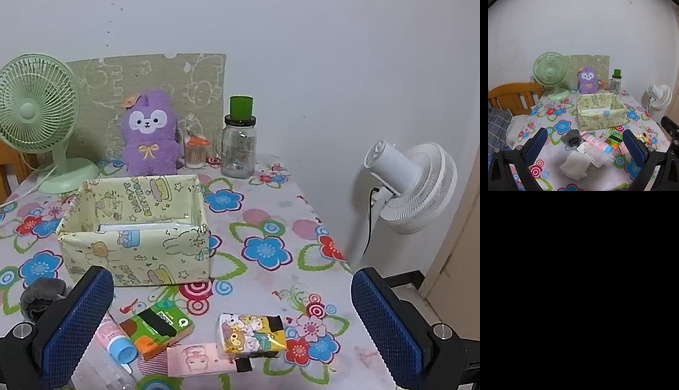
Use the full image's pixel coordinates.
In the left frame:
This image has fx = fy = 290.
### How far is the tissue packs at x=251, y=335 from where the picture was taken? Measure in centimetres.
Roughly 28.9 centimetres.

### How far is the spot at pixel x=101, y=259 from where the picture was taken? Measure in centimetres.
Roughly 32.4 centimetres.

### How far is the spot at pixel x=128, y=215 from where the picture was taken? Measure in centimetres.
Roughly 46.7 centimetres.

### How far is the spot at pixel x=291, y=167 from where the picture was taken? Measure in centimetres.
Roughly 85.2 centimetres.

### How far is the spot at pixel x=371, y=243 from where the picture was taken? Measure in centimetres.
Roughly 111.0 centimetres.

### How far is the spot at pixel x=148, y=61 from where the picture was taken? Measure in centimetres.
Roughly 64.3 centimetres.

